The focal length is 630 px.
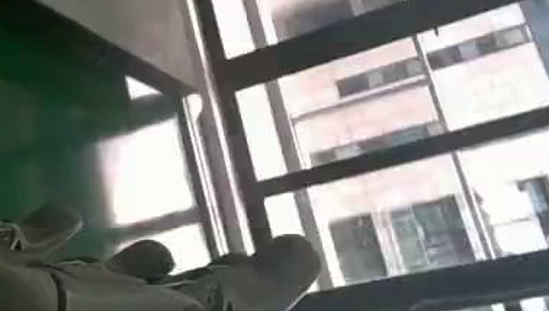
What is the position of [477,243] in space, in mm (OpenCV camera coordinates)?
(887, 386, 3122)

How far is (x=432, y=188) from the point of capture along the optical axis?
3.19m

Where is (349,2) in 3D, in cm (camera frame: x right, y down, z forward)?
(38.1, -81.1, 338.7)

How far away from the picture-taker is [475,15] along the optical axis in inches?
124.35

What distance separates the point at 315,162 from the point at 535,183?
972mm

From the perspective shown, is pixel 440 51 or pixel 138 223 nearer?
pixel 138 223

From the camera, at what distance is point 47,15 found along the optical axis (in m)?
0.55

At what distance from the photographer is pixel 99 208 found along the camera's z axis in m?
0.65

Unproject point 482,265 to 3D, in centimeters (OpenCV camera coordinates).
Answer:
(87.9, 46.7, 302.1)

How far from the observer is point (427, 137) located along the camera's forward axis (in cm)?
320.8

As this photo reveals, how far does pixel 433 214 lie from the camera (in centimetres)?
318.1

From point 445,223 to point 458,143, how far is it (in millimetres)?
377

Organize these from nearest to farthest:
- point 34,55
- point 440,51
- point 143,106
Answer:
point 34,55 → point 143,106 → point 440,51

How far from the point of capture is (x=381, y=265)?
321.2 centimetres

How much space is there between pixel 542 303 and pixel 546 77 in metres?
1.00

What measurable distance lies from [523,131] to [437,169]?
0.40 meters

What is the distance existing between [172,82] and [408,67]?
2552 mm

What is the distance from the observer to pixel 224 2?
358.1 centimetres

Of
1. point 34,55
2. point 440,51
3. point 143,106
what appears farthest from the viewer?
point 440,51

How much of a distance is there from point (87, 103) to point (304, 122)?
8.950 ft

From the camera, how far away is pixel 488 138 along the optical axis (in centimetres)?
313.6

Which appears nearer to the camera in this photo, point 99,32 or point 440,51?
point 99,32
